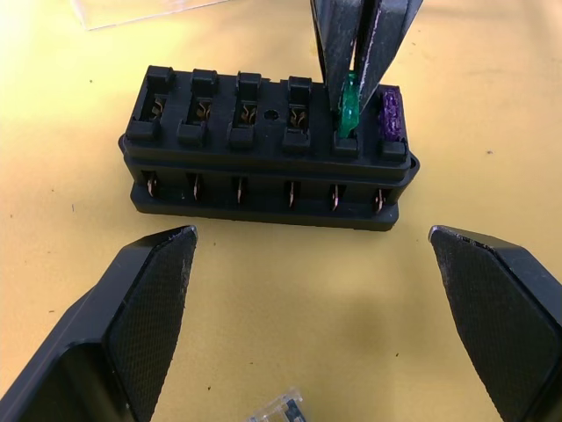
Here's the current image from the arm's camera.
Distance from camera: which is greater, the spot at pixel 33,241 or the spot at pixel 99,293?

The spot at pixel 33,241 lies farther out.

